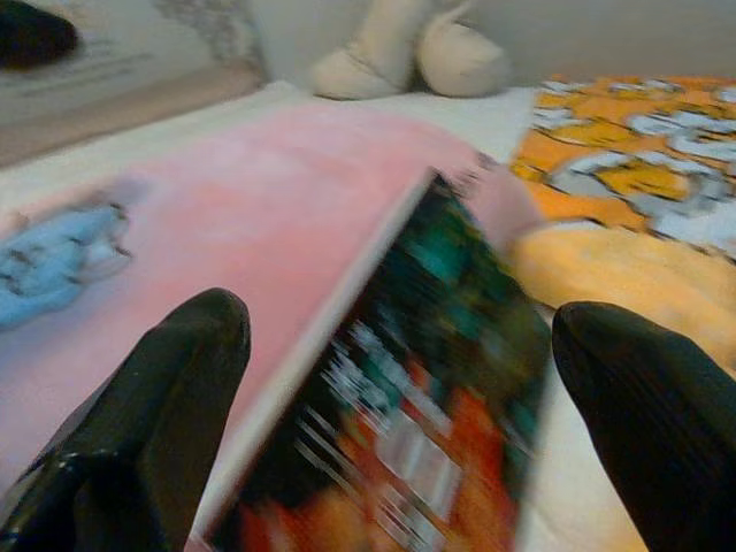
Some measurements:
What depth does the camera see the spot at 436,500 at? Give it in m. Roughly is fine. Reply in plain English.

Looking through the camera, the spot at 436,500 is about 0.19 m away.

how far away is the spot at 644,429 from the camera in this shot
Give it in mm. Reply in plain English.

The spot at 644,429 sits 71 mm from the camera.

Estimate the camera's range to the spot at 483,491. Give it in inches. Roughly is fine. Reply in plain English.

From the viewpoint of this photo, the spot at 483,491 is 8 in away.

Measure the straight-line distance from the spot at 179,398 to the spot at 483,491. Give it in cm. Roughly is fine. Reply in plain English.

The actual distance between the spot at 179,398 and the spot at 483,491 is close to 18 cm.

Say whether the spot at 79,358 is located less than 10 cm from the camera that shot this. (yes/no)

No.

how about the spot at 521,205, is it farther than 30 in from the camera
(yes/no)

No.

